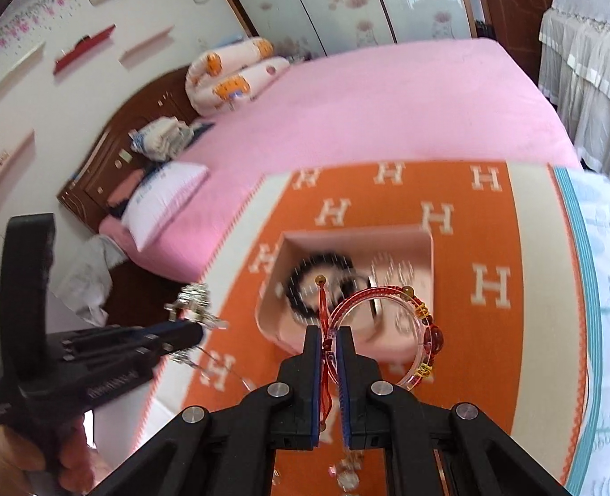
1. Give the depth of the point at (273, 492) relative to the camera.
7.7 inches
2. The point at (320, 228) vs the point at (196, 399), which is nearer the lens?
the point at (196, 399)
3. In this image, which is closer: the point at (112, 274) or the point at (373, 352)?
the point at (373, 352)
4. Depth of the point at (186, 278) from the viewer?
38.7 inches
5. From where this photo was taken, how far away is the point at (290, 474)?
8.0 inches
6. How far does the point at (320, 228) sit from the point at (186, 278)?
30.3 inches
